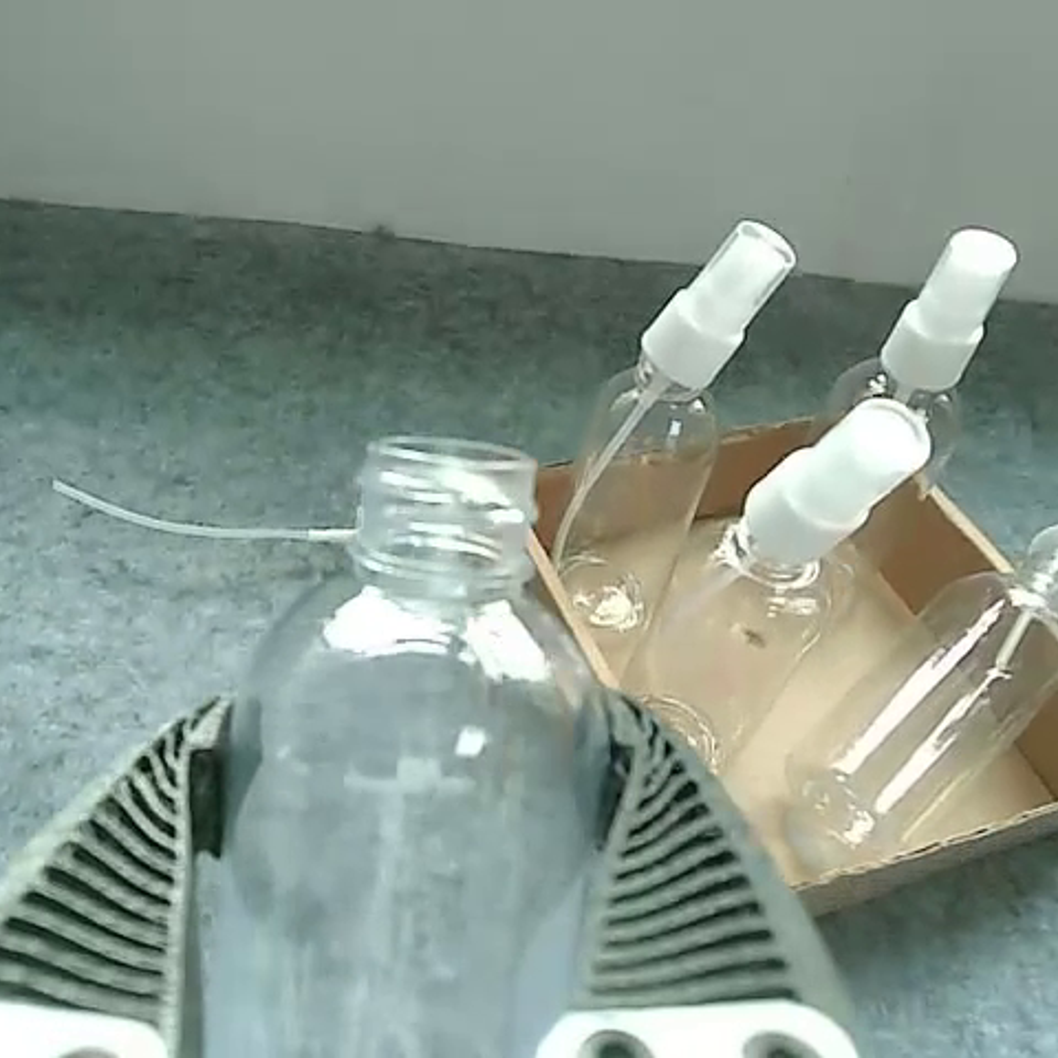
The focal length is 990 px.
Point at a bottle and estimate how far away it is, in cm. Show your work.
Pixel: (419, 737)
Opposite edges: (227, 739), (607, 771)
Apparent size = √((607 − 227)² + (771 − 739)²) = 381 px
Actual size ≈ 4.4 cm
Distance from the camera = focal length × actual size ÷ apparent size = 990 × 4.4 ÷ 381 = 11.4 cm
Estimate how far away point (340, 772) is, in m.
0.107
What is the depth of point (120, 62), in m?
0.462
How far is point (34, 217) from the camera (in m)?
0.497
